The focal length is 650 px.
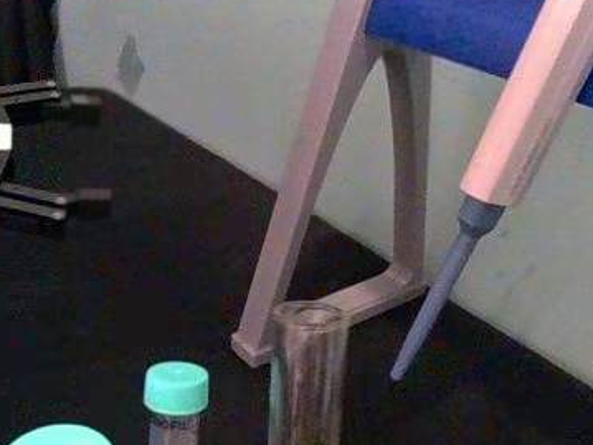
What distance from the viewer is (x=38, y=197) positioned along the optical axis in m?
0.34

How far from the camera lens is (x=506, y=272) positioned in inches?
18.31

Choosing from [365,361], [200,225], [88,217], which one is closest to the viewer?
[88,217]

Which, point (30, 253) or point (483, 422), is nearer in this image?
point (483, 422)

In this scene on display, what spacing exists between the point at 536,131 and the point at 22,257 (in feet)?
1.28

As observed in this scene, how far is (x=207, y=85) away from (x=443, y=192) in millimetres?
315

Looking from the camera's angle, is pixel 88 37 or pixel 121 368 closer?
pixel 121 368

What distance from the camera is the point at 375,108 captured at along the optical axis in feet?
1.74

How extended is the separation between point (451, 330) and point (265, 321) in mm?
149

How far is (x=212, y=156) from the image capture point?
2.314 feet

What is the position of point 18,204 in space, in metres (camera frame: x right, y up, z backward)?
(-0.144, 0.009, -0.334)

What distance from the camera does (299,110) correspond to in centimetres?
59.4

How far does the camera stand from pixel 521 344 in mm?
457

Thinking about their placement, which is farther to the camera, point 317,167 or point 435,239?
point 435,239

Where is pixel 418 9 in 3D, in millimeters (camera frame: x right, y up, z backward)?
(58, 102, -322)

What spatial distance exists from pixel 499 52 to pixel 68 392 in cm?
29.1

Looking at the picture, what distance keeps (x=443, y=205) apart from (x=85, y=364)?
280 millimetres

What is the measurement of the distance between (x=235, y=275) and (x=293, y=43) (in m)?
0.22

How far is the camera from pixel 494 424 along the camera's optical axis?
0.39m

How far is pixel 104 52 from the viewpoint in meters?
0.85

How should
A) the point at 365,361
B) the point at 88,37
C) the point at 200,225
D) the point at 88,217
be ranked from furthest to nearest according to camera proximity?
the point at 88,37, the point at 200,225, the point at 365,361, the point at 88,217

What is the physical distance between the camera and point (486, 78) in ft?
1.47

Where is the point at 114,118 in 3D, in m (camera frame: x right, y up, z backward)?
(-0.218, 0.124, -0.780)
